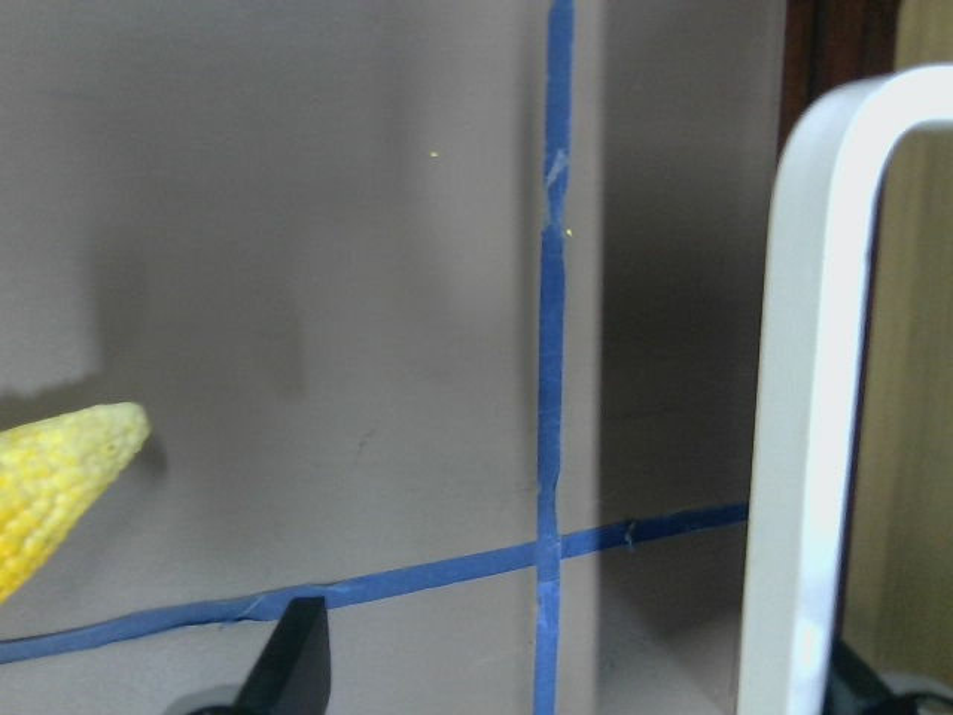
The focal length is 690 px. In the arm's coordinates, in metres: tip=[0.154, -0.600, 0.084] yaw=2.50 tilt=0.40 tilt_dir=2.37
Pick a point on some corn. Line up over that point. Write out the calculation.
Corn: pixel (61, 461)
Spot straight below the gripper: (417, 486)
Gap right in the picture ≈ -0.101 m
Gap up in the picture ≈ 0.033 m
Picture right, in the arm's axes = (cos(yaw), sin(yaw)) = (cos(2.50), sin(2.50)) = (-0.801, 0.598)
Picture up, in the arm's axes = (-sin(yaw), cos(yaw)) = (-0.598, -0.801)
Move = gap right * picture right + gap up * picture up = -0.101 * (-0.801, 0.598) + 0.033 * (-0.598, -0.801) = (0.061, -0.087) m
Target = tip + move = (0.154, -0.600) + (0.061, -0.087) = (0.215, -0.687) m
Distance to move = sqrt(0.061^2 + (-0.087)^2) = 0.106 m
Already lined up (within 0.02 m)? 0.106 >= 0.02, so no
